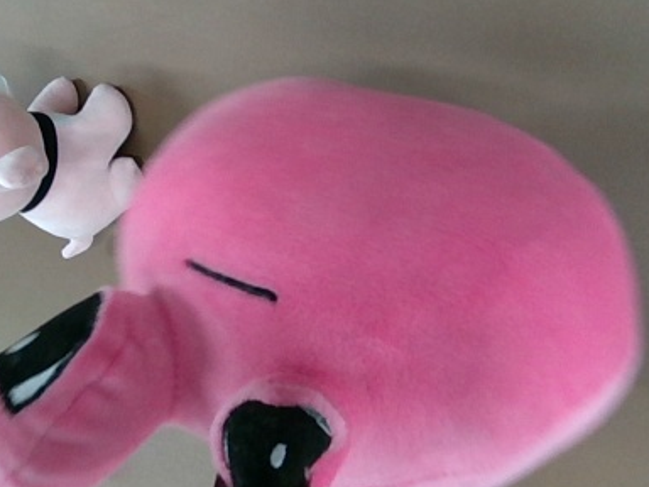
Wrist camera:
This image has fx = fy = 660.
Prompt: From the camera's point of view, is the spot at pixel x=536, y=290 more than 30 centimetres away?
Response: no

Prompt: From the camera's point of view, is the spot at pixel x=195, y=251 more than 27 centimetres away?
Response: no

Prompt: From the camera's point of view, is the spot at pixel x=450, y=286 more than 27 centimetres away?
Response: no

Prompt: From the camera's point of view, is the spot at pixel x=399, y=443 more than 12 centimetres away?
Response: yes

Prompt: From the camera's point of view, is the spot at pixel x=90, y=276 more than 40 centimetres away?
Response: yes

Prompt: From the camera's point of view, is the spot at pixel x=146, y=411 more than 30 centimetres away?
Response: no

